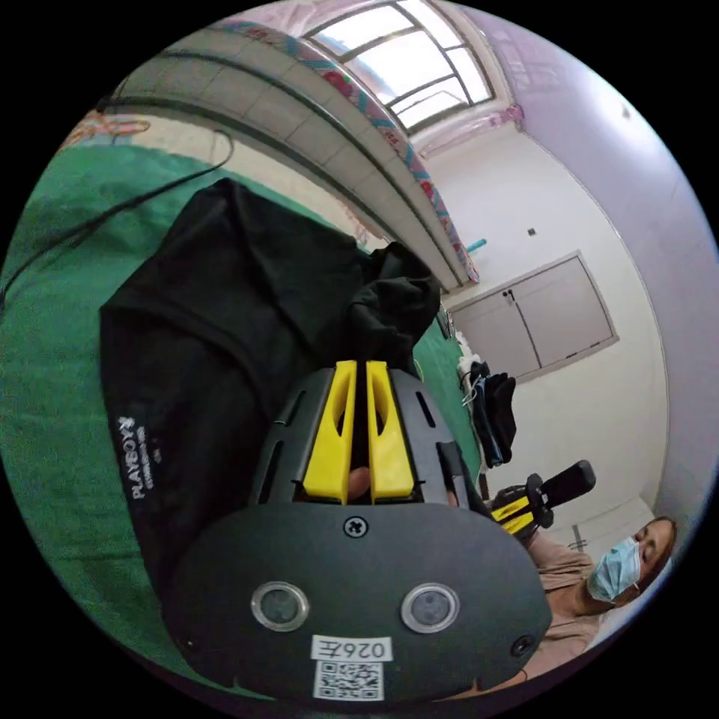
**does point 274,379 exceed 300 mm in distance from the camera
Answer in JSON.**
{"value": false}

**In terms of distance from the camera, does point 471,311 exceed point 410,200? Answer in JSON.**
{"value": true}

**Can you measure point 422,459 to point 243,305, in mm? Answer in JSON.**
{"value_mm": 198}

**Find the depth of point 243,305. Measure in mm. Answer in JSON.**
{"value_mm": 180}

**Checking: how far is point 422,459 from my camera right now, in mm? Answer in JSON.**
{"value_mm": 70}

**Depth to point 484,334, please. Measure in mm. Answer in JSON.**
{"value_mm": 2421}

